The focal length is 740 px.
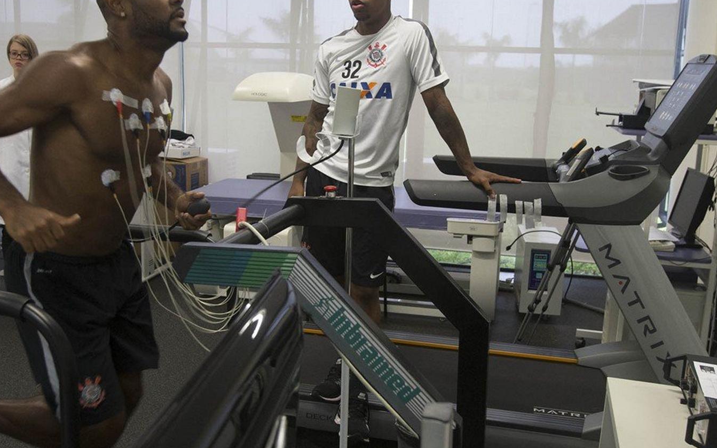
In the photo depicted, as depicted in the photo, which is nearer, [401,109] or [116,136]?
[116,136]

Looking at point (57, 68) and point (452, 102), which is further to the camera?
point (452, 102)

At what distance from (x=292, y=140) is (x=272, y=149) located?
5.13 feet

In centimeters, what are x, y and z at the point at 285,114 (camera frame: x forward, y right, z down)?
(479, -46, -70)

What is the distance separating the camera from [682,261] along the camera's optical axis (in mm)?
3702

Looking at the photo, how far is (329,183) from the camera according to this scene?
3356 millimetres

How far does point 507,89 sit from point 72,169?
178 inches

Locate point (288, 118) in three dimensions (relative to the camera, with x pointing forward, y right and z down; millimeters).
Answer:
(4796, -451, -674)

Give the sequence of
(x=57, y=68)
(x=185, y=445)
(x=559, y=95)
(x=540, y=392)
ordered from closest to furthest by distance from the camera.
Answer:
1. (x=185, y=445)
2. (x=57, y=68)
3. (x=540, y=392)
4. (x=559, y=95)

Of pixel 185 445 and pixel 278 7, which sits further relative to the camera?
pixel 278 7

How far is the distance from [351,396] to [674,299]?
124 centimetres

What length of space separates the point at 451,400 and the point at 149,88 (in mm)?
1644

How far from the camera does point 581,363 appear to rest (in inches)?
117

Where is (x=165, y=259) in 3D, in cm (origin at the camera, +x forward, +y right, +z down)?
(205, -53, 10)

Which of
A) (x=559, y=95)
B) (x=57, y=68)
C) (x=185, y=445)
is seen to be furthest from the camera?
(x=559, y=95)

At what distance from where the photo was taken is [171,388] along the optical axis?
3.48 meters

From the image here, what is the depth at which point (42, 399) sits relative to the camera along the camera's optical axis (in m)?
1.98

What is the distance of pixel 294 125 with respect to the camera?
480 cm

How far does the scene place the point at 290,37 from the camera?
623cm

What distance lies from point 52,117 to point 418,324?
3073mm

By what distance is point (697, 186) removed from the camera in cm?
394

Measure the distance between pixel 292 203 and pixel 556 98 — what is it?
4295 mm

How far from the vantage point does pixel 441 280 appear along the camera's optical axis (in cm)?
190
